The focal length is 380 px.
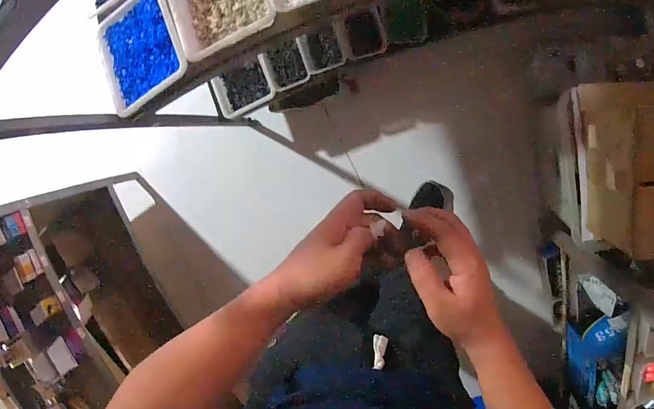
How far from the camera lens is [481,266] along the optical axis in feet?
1.16

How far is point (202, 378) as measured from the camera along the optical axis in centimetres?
32.0

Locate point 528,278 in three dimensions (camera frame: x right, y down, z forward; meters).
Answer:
(0.756, 0.265, 1.248)

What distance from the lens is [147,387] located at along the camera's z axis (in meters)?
0.31

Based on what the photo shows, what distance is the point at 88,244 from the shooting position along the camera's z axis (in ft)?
4.45

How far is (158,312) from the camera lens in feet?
4.49

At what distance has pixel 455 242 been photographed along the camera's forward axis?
0.36m

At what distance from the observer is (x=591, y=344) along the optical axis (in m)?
0.89

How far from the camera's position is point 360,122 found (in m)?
1.32

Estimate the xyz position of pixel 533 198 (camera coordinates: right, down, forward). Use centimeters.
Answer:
(67.3, -3.5, 110.4)

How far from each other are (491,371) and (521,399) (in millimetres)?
52

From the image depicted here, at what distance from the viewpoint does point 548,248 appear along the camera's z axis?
3.639 feet

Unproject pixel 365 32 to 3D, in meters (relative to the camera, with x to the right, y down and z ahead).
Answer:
(0.102, -0.499, 1.002)

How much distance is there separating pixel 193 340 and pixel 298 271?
128 millimetres
